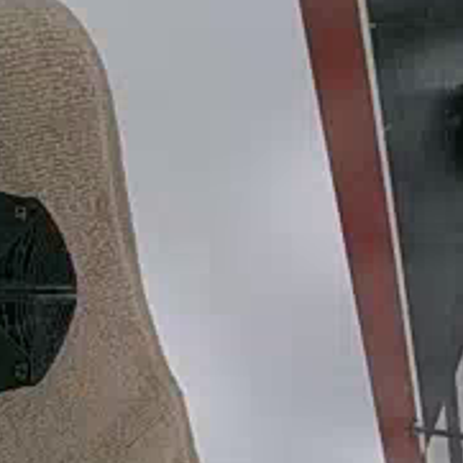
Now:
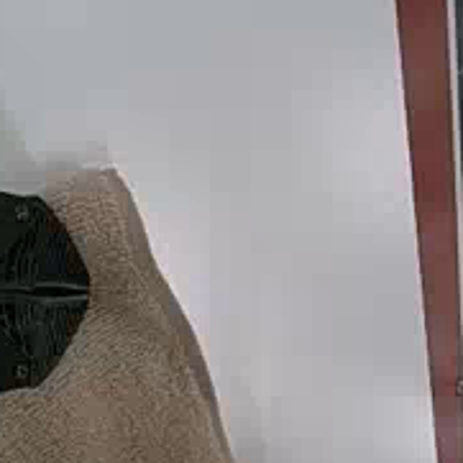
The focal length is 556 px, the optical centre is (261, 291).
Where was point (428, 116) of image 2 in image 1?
[359, 171]
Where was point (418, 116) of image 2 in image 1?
[349, 171]
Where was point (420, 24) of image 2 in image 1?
[344, 87]
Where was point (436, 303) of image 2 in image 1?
[382, 347]
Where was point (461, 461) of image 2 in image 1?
out of view
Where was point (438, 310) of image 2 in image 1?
[386, 355]
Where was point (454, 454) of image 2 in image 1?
out of view
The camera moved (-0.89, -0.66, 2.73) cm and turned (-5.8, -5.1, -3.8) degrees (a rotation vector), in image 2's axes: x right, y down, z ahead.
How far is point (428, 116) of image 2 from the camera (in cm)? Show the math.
Same point in image 1: (359, 171)
Lens distortion: small
Without the rotation = (359, 171) rotated by (5.8, 5.1, 3.8) degrees = (425, 116)
Parallax in x = 425 − 428 = -3 px, too small to triangulate
Depth ≈ 236.2 cm
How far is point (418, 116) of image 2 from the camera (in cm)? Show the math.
Same point in image 1: (349, 171)
Lens distortion: small
Without the rotation = (349, 171) rotated by (5.8, 5.1, 3.8) degrees = (414, 116)
Parallax in x = 414 − 418 = -4 px, too small to triangulate
Depth ≈ 227.1 cm
